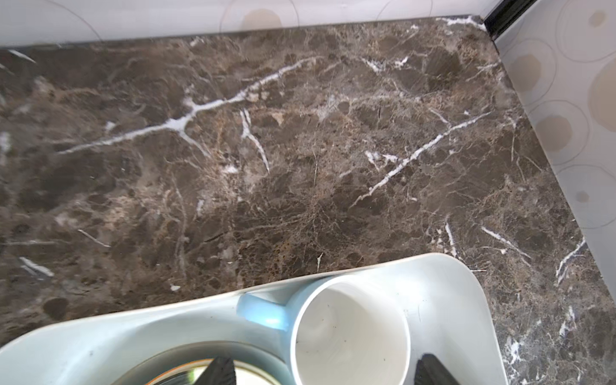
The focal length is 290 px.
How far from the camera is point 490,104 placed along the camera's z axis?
0.428m

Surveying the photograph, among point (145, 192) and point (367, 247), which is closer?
point (145, 192)

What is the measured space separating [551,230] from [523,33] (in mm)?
322

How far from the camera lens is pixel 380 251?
1.038ft

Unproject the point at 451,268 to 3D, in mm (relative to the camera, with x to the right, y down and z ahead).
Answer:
(134, 67, 257)

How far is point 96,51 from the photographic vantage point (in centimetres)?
30.3

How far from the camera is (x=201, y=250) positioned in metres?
0.272

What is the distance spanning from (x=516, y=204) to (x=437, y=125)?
153mm

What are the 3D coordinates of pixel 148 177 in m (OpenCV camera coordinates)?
(-0.148, -0.012, 0.280)

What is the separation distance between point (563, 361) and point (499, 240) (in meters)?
0.160

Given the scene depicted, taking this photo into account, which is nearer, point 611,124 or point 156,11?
point 156,11

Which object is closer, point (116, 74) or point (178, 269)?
point (178, 269)

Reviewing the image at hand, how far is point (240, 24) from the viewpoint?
360 millimetres

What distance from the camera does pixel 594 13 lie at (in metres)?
0.404

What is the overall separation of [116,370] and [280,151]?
23.1cm

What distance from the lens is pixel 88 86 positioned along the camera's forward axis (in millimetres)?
291

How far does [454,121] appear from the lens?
39.9cm
